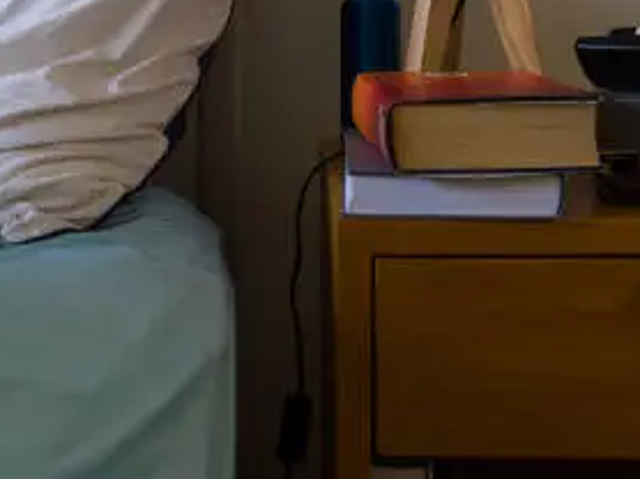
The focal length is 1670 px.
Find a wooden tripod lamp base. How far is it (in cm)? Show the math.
Location: (450, 12)
Edge pixels: (413, 19), (530, 5)
Size in pixels = sqrt((530 - 413)**2 + (19 - 5)**2) = 118 px
Physical size ~ 12.1 cm
Distance = focal length * physical size / size in pixels = 1670 * 12.1 / 118 = 171.2 cm
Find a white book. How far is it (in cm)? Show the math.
Location: (443, 189)
Edge pixels: (346, 180), (562, 203)
Size in pixels = sqrt((562 - 346)**2 + (203 - 180)**2) = 217 px
Physical size ~ 19.2 cm
Distance = focal length * physical size / size in pixels = 1670 * 19.2 / 217 = 147.8 cm
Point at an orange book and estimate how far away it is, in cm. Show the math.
Location: (477, 123)
Edge pixels: (353, 113), (592, 130)
Size in pixels = sqrt((592 - 353)**2 + (130 - 113)**2) = 240 px
Physical size ~ 21.0 cm
Distance = focal length * physical size / size in pixels = 1670 * 21.0 / 240 = 146.1 cm
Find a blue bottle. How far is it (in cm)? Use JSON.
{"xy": [367, 33], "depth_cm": 188.4}
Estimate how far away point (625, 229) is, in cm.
147.2
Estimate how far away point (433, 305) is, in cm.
148.0
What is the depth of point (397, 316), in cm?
148.1
